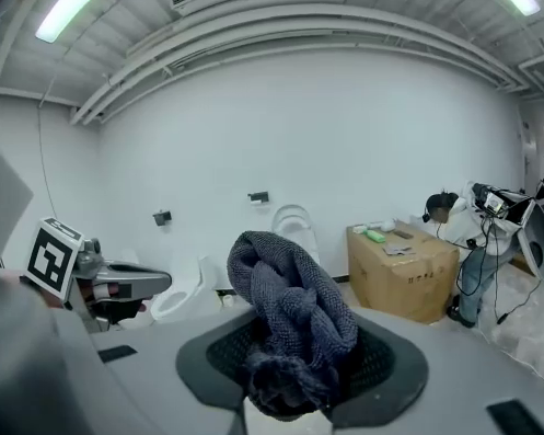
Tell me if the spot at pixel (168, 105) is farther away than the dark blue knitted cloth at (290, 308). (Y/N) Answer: Y
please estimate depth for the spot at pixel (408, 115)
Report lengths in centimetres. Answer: 115.1 centimetres
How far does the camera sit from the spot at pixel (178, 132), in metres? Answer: 1.508 metres
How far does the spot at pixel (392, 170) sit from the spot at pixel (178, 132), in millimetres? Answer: 2134 millimetres
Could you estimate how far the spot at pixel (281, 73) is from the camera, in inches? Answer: 49.8 inches
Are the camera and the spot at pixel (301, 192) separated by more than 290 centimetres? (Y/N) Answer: N
